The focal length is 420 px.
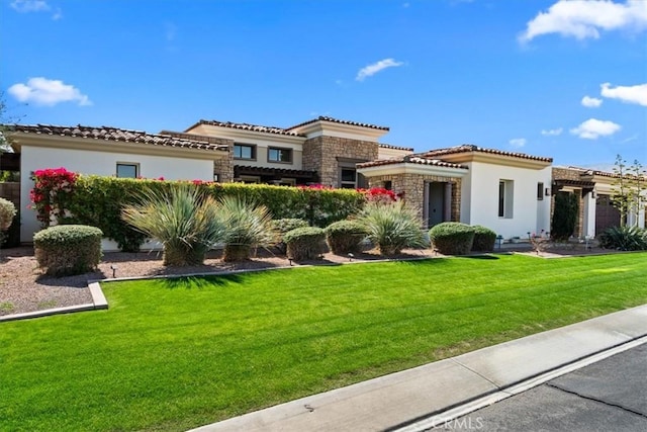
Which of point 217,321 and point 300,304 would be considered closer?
point 217,321

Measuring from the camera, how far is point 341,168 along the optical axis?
26203 mm

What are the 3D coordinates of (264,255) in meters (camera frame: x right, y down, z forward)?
(-1.77, 1.18, 12.61)

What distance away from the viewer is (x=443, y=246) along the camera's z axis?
14.9 meters

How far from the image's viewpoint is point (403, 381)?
5.00m

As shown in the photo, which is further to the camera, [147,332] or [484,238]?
[484,238]

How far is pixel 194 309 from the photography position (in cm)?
709

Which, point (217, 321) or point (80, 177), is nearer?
point (217, 321)

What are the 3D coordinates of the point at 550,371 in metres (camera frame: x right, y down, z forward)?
(3.01, 2.07, 5.61)

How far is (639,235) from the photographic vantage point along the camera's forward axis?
70.2ft

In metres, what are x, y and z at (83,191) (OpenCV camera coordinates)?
(-6.66, -0.67, 11.71)

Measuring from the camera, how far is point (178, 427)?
3820 millimetres

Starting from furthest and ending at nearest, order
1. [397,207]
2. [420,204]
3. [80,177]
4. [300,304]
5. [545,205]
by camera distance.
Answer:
[545,205], [420,204], [397,207], [80,177], [300,304]

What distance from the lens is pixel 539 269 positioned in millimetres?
12977

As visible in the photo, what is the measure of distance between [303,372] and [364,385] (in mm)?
733

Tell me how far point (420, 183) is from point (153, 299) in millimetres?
14053

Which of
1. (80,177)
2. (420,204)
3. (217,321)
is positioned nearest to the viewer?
(217,321)

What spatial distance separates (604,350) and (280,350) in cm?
499

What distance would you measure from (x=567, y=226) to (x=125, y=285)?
2355 centimetres

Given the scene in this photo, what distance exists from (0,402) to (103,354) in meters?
1.20

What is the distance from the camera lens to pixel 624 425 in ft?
13.5

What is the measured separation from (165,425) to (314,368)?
1.88 metres

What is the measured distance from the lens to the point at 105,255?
11.7 metres
